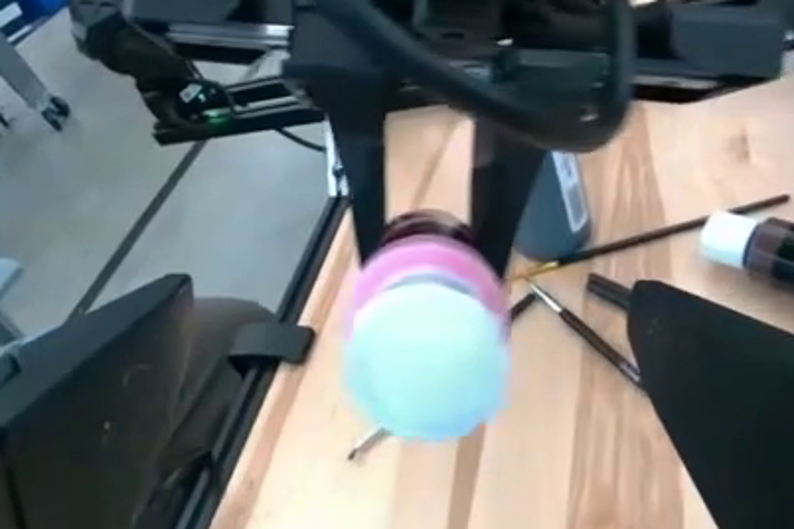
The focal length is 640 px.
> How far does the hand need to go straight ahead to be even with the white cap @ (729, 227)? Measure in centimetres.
20.5 centimetres
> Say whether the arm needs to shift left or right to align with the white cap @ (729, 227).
right
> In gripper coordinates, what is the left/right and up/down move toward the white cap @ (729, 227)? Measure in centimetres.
right 18.2 centimetres, down 7.6 centimetres
